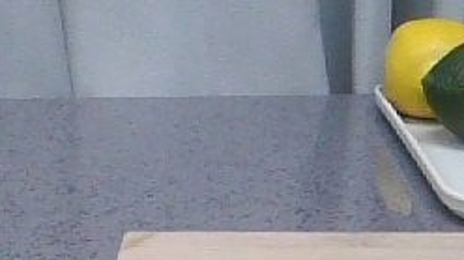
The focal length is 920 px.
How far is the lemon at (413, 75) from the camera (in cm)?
54.8
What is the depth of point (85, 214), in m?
0.451
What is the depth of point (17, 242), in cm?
41.9
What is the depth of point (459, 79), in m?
0.504
